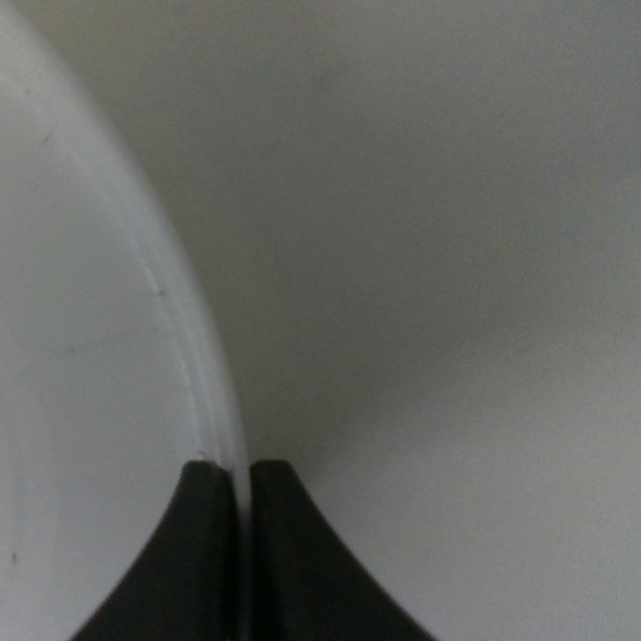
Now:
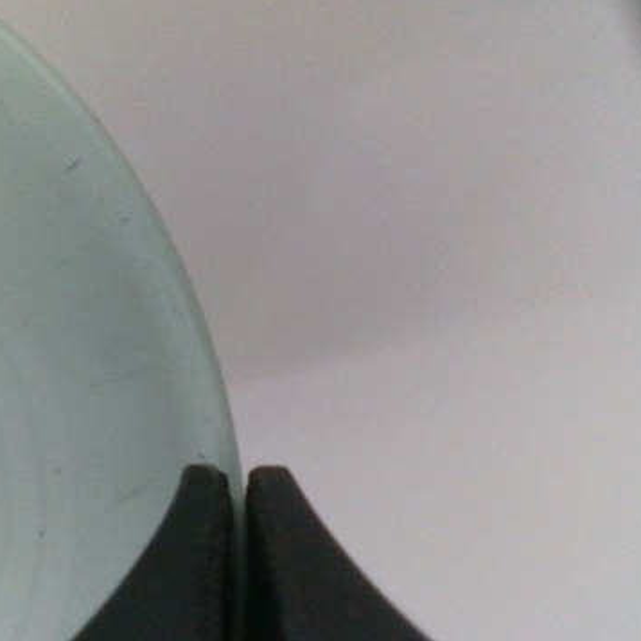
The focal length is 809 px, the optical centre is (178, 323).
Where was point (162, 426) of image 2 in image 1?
moved
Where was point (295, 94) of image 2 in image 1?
out of view
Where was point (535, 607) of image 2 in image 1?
out of view
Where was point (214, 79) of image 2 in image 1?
out of view
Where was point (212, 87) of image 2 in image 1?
out of view
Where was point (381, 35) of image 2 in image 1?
out of view
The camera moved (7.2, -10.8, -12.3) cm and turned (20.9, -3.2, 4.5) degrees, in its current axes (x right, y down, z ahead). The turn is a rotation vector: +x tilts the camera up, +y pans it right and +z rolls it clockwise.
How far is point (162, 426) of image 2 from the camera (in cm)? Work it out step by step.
In image 1: it moved, so can't triangulate
Depth by eye ≈ 13.9 cm
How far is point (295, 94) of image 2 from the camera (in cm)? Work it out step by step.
In image 1: out of view, so can't triangulate
Depth by eye ≈ 24.3 cm
